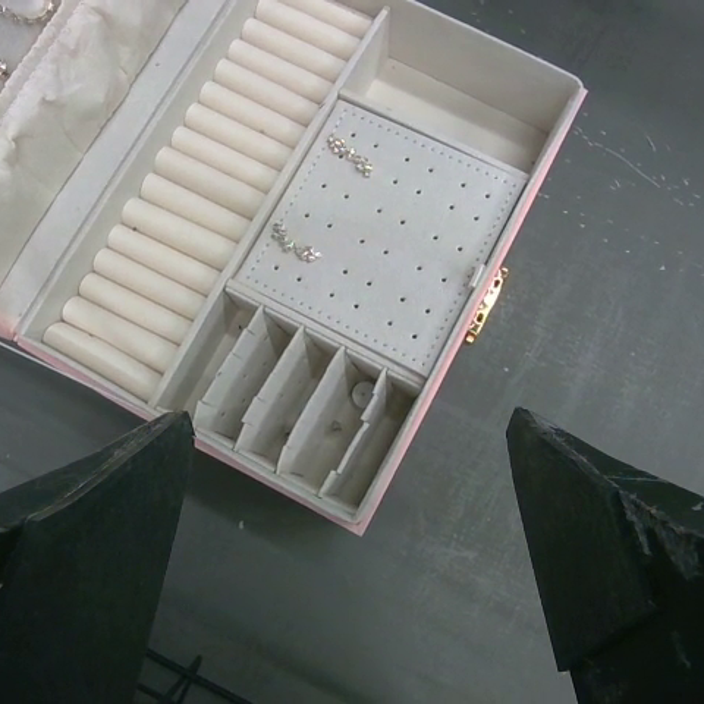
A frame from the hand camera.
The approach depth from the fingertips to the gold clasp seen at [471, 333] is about 0.087 m.
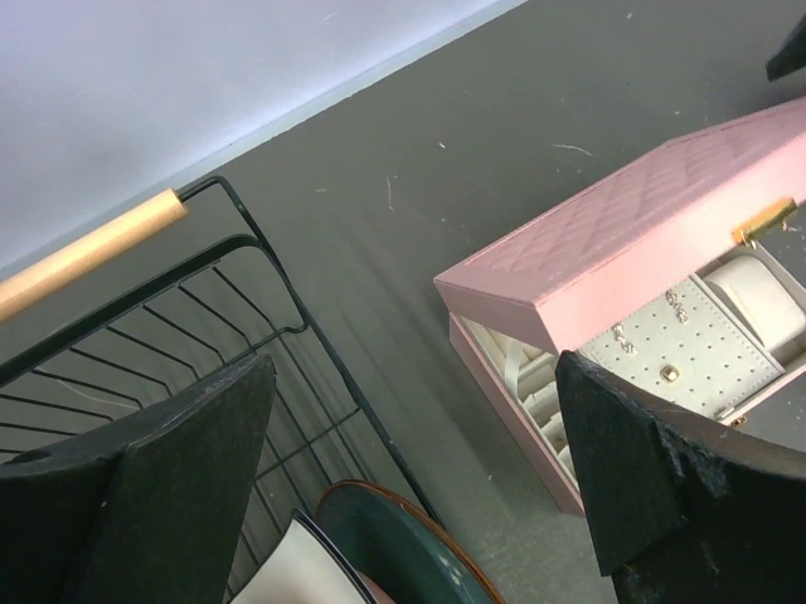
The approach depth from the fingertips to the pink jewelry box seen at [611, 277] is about 0.069 m.
